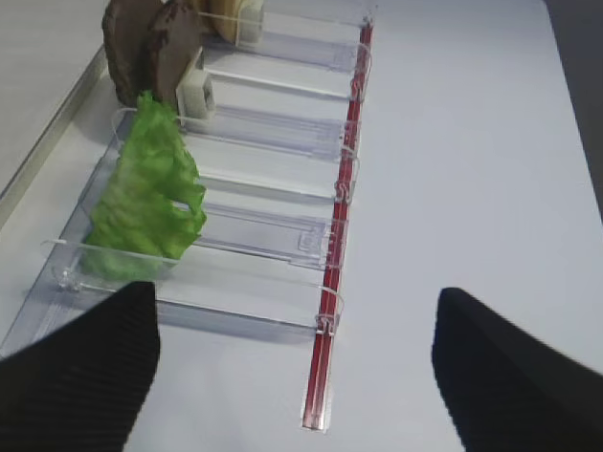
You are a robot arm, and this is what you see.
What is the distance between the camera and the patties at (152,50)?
roughly 30.8 cm

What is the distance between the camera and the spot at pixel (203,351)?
roughly 29.0 cm

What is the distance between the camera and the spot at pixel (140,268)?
roughly 29.7 cm

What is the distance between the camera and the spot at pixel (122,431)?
roughly 10.3 cm

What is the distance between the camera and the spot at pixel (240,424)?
roughly 26.9 cm

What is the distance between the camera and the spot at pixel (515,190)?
roughly 38.0 cm

